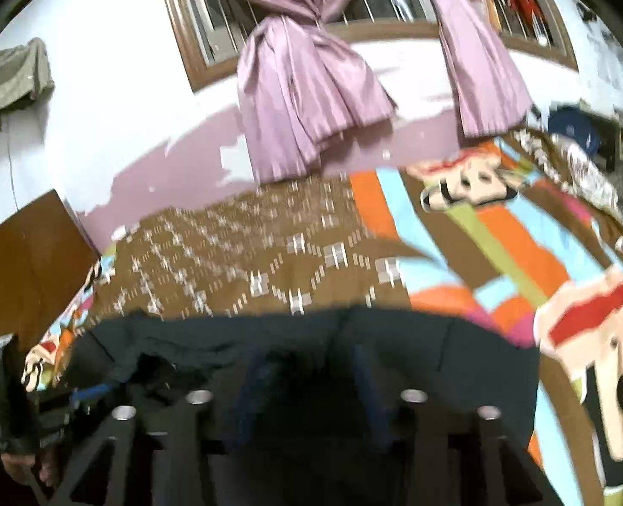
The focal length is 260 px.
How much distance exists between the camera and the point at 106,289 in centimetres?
55.9

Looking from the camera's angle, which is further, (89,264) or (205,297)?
(89,264)

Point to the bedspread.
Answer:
(242, 256)

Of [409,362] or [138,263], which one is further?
[138,263]

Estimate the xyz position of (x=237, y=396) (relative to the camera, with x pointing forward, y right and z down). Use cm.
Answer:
(7.6, -2.5, 4.8)

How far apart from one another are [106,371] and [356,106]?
861 mm

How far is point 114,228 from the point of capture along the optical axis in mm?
1005

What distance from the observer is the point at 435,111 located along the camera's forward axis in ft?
2.49

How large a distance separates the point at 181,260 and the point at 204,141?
50.5 centimetres

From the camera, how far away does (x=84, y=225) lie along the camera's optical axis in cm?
97.8

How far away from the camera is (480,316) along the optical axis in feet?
0.65

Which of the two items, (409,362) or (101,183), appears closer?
(409,362)

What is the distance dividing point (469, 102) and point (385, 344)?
0.92m

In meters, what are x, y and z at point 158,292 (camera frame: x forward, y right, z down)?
(0.415, -0.279, 0.066)

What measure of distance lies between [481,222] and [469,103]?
1.795ft

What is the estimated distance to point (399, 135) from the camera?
2.678 ft

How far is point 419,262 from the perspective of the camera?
0.28 m

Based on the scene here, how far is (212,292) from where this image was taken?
0.37m
